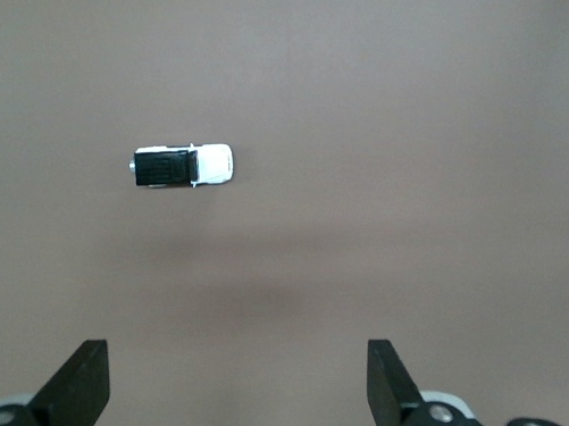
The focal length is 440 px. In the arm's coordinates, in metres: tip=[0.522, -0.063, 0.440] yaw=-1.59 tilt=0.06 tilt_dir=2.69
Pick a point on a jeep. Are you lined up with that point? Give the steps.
Jeep: at (182, 165)
Spot straight below the gripper: (268, 177)
Error right in the image ≈ -0.108 m
Error up in the image ≈ 0.024 m
Image right, in the arm's axes = (cos(yaw), sin(yaw)) = (cos(-1.59), sin(-1.59)) = (-0.019, -1.000)
Image up, in the arm's axes = (-sin(yaw), cos(yaw)) = (1.000, -0.019)
Move = error right × image right + error up × image up = -0.108 × (-0.019, -1.000) + 0.024 × (1.000, -0.019) = (0.026, 0.108) m
Goal = tip + move = (0.522, -0.063) + (0.026, 0.108) = (0.548, 0.045) m
Distance to move = √(0.026² + 0.108²) = 0.111 m
Lined up (within 0.02 m)? 0.111 ≥ 0.02, so no
